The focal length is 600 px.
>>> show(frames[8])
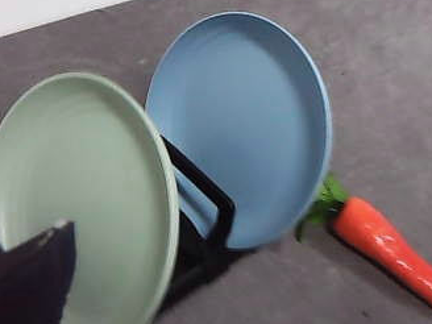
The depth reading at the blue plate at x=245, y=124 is 53 centimetres.
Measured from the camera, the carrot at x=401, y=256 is 53 centimetres away.
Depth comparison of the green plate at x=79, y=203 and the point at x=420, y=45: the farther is the point at x=420, y=45.
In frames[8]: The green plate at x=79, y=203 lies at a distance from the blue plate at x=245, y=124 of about 15 centimetres.
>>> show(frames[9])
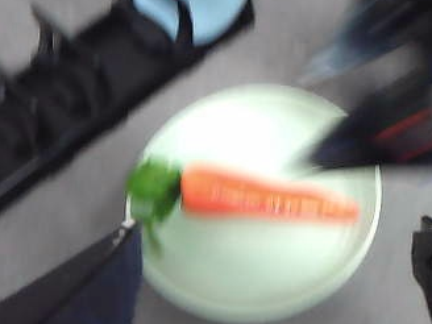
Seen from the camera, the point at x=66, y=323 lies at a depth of 10 centimetres.
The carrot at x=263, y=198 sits 48 centimetres from the camera.
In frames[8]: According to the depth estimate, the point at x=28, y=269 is 10 centimetres from the camera.
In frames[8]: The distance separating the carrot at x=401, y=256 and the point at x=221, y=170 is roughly 18 centimetres.
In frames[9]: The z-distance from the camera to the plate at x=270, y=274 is 46 centimetres.
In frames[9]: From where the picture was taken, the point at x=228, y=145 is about 52 centimetres away.
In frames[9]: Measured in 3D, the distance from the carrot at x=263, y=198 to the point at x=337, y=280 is 9 centimetres.
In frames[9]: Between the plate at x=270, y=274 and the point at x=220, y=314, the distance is 5 centimetres.
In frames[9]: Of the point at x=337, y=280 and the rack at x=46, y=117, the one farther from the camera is the rack at x=46, y=117.
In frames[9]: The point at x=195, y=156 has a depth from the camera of 52 centimetres.
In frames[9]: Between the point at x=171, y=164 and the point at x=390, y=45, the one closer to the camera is the point at x=390, y=45.
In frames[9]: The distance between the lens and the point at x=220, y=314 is 45 centimetres.
